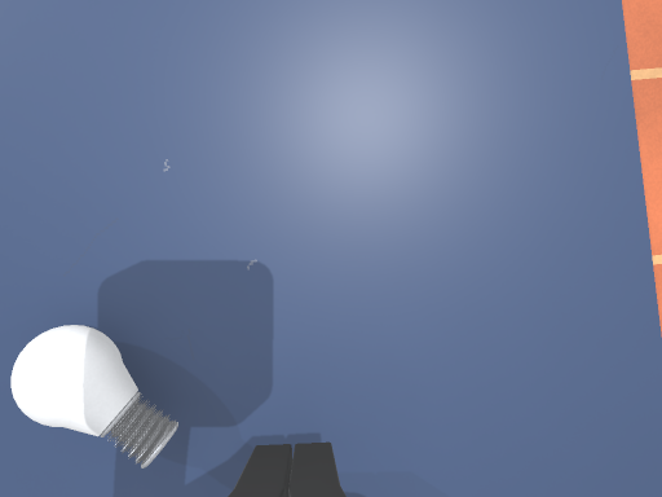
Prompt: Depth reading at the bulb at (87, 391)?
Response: Approximately 11.5 cm

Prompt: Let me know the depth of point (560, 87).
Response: Approximately 13.7 cm

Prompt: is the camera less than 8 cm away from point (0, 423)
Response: No

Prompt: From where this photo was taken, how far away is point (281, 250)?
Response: Approximately 13.7 cm

